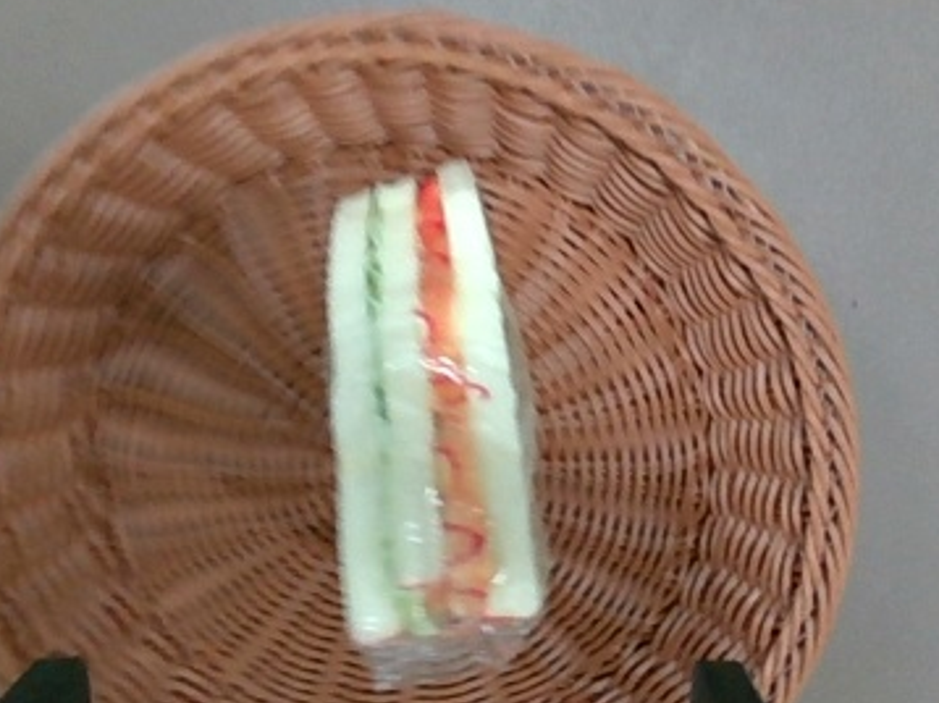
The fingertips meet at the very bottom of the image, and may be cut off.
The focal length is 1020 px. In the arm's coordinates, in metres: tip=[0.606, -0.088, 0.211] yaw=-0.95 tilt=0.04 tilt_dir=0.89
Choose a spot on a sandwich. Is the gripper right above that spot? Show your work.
Sandwich: at (426, 415)
Where the gripper would land: (426, 514)
Gap right in the picture ≈ 0.000 m
Gap up in the picture ≈ 0.021 m
Picture right, in the arm's axes = (cos(yaw), sin(yaw)) = (cos(-0.95), sin(-0.95)) = (0.582, -0.813)
Picture up, in the arm's axes = (-sin(yaw), cos(yaw)) = (0.813, 0.582)
Move = gap right × picture right + gap up × picture up = 0.000 × (0.582, -0.813) + 0.021 × (0.813, 0.582) = (0.017, 0.012) m
Goal = tip + move = (0.606, -0.088) + (0.017, 0.012) = (0.623, -0.076) m
Distance to move = √(0.017² + 0.012²) = 0.021 m
Lined up (within 0.02 m)? 0.021 ≥ 0.02, so no
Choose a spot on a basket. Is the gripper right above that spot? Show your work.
Basket: at (156, 497)
Where the gripper would land: (426, 514)
Gap right in the picture ≈ -0.103 m
Gap up in the picture ≈ -0.025 m
Picture right, in the arm's axes = (cos(yaw), sin(yaw)) = (cos(-0.95), sin(-0.95)) = (0.582, -0.813)
Picture up, in the arm's axes = (-sin(yaw), cos(yaw)) = (0.813, 0.582)
Move = gap right × picture right + gap up × picture up = -0.103 × (0.582, -0.813) + (-0.025) × (0.813, 0.582) = (-0.080, 0.069) m
Goal = tip + move = (0.606, -0.088) + (-0.080, 0.069) = (0.526, -0.019) m
Distance to move = √((-0.080)² + 0.069²) = 0.106 m
Lined up (within 0.02 m)? 0.106 ≥ 0.02, so no
